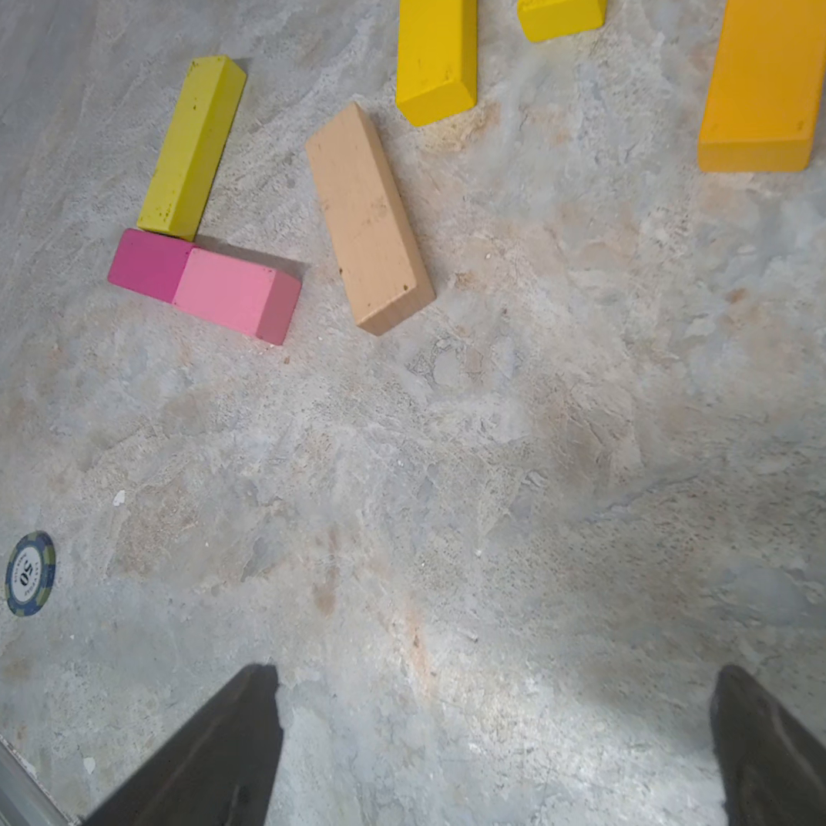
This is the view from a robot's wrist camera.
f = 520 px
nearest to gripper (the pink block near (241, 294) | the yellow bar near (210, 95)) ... pink block
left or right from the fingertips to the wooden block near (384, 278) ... left
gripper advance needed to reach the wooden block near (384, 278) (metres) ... 0.13
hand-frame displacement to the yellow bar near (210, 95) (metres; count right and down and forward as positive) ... (-0.14, -0.09, 0.24)
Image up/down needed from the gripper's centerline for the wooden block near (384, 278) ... up
